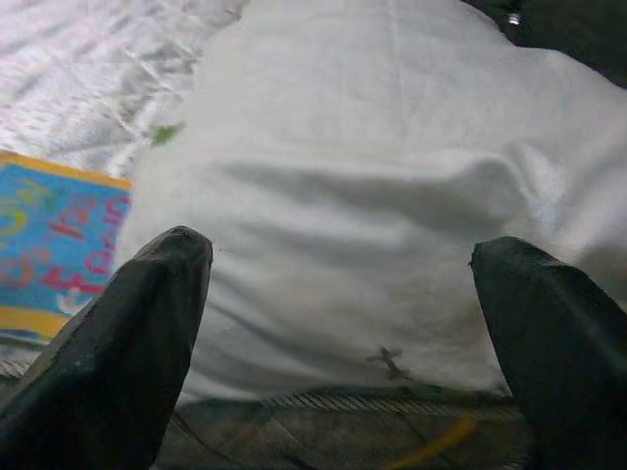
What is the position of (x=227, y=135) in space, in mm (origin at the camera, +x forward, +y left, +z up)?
(228, 51, 54)

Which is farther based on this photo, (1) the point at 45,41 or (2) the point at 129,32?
(2) the point at 129,32

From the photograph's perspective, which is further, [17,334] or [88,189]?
[88,189]

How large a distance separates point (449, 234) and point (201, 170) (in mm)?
134

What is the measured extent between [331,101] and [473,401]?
210mm

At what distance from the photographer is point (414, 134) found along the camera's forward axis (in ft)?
0.61

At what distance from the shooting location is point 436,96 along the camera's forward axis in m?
0.21

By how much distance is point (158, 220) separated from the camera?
8.67 inches

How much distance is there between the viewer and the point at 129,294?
0.213ft

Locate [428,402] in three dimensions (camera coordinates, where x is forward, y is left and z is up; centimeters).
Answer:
(26.0, -7.3, -11.3)

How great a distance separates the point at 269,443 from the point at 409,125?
8.40 inches

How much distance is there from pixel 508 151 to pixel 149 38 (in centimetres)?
66.7

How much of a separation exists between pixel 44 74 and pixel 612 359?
0.63 meters

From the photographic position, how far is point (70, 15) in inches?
25.92

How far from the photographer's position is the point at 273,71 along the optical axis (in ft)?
0.86

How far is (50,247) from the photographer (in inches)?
12.06

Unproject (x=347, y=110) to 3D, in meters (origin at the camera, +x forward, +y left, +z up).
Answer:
(0.210, -0.016, 0.064)

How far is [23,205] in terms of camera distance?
1.090 feet

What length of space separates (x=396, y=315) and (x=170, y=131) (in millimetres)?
204

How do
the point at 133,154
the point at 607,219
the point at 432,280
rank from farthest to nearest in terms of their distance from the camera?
the point at 133,154 → the point at 432,280 → the point at 607,219

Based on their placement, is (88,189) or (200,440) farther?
(88,189)

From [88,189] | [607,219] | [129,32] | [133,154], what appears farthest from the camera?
[129,32]

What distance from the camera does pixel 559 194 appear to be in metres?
0.15
